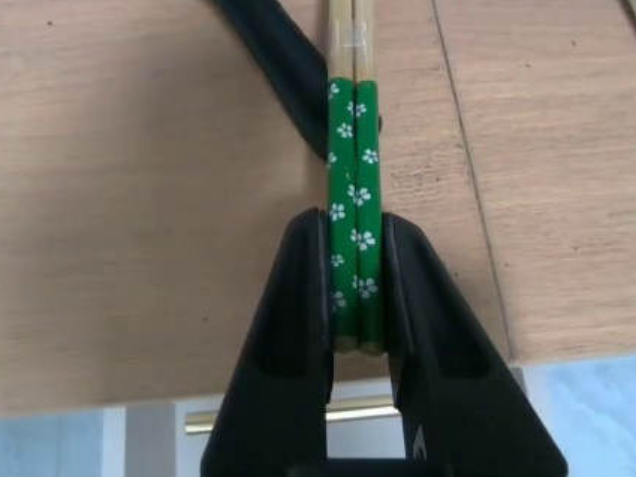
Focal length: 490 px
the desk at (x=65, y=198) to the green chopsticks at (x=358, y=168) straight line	105 millimeters
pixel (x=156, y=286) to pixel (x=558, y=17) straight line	180 millimeters
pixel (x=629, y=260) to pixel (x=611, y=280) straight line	9 millimeters
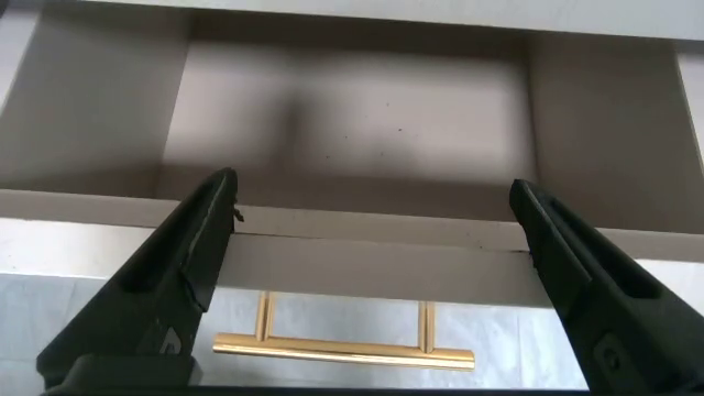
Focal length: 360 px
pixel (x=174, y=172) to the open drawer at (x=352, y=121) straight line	159 millimeters
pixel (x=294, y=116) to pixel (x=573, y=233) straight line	272 millimeters
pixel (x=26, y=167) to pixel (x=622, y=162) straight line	328 millimeters
